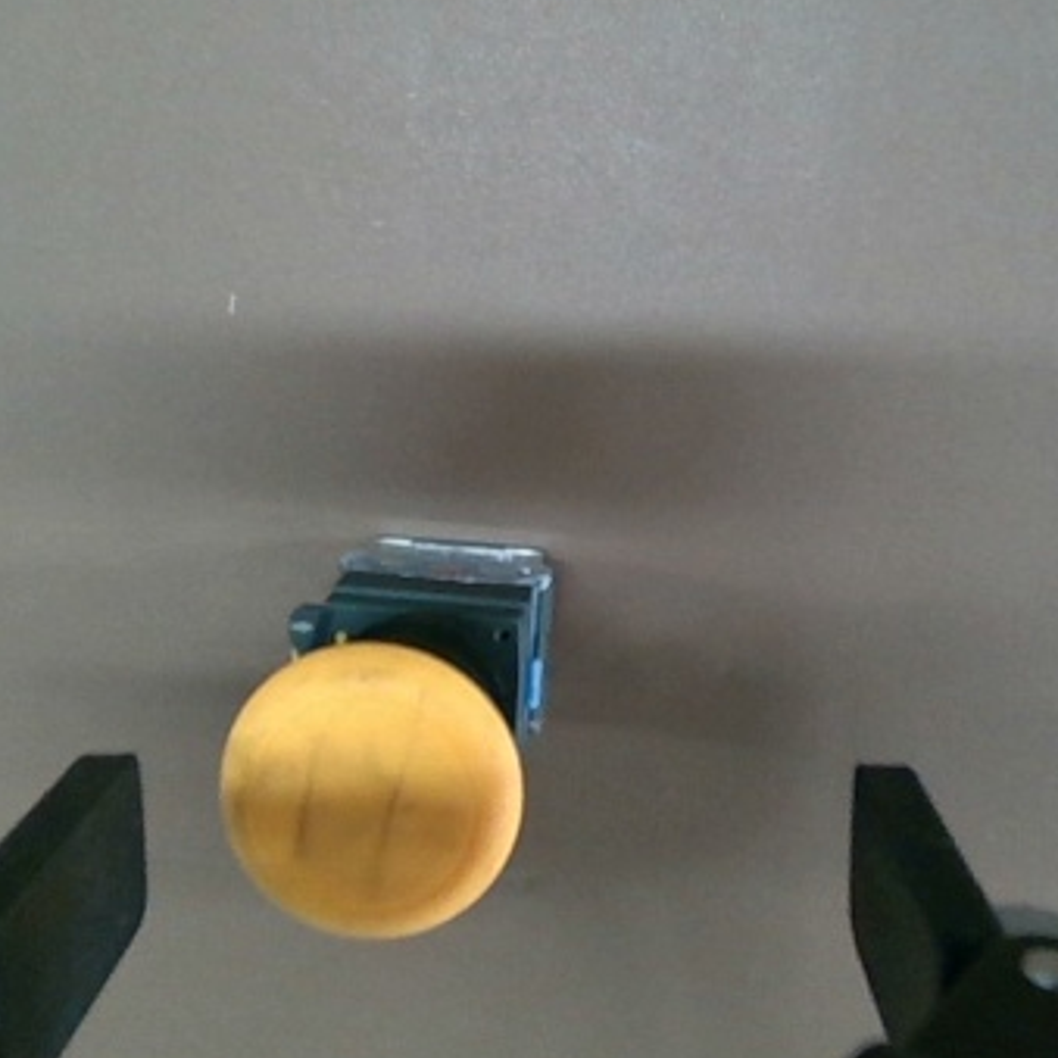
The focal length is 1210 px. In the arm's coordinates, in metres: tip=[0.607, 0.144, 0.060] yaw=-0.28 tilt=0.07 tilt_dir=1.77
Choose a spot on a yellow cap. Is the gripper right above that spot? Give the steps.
Yellow cap: pixel (369, 788)
Spot straight below the gripper: (508, 793)
Error right in the picture ≈ -0.016 m
Error up in the picture ≈ 0.006 m
Picture right, in the arm's axes = (cos(yaw), sin(yaw)) = (cos(-0.28), sin(-0.28)) = (0.961, -0.276)
Picture up, in the arm's axes = (-sin(yaw), cos(yaw)) = (0.276, 0.961)
Move = error right * picture right + error up * picture up = -0.016 * (0.961, -0.276) + 0.006 * (0.276, 0.961) = (-0.014, 0.010) m
New position = tip + move = (0.607, 0.144) + (-0.014, 0.010) = (0.593, 0.154) m
Distance to move = sqrt((-0.014)^2 + 0.010^2) = 0.017 m
Lined up (within 0.02 m)? 0.017 < 0.02, so yes
